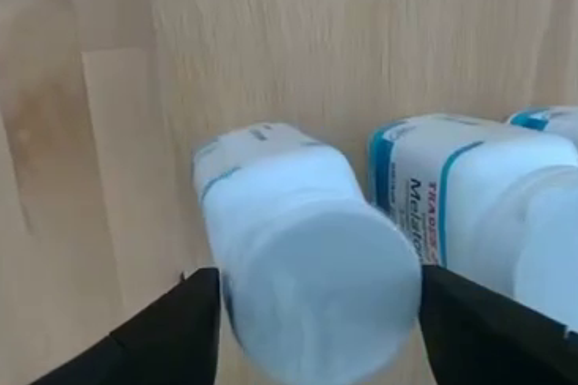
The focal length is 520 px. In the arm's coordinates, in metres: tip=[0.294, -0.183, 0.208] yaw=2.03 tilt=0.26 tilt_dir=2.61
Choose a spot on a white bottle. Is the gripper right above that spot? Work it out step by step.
White bottle: at (310, 269)
Spot straight below the gripper: (317, 302)
Gap right in the image ≈ -0.005 m
Gap up in the image ≈ 0.010 m
Image right, in the arm's axes = (cos(yaw), sin(yaw)) = (cos(2.03), sin(2.03)) = (-0.443, 0.896)
Image up, in the arm's axes = (-sin(yaw), cos(yaw)) = (-0.896, -0.443)
Move = gap right × image right + gap up × image up = -0.005 × (-0.443, 0.896) + 0.010 × (-0.896, -0.443) = (-0.007, -0.009) m
Goal = tip + move = (0.294, -0.183) + (-0.007, -0.009) = (0.287, -0.192) m
Distance to move = √((-0.007)² + (-0.009)²) = 0.011 m
Lined up (within 0.02 m)? 0.011 < 0.02, so yes
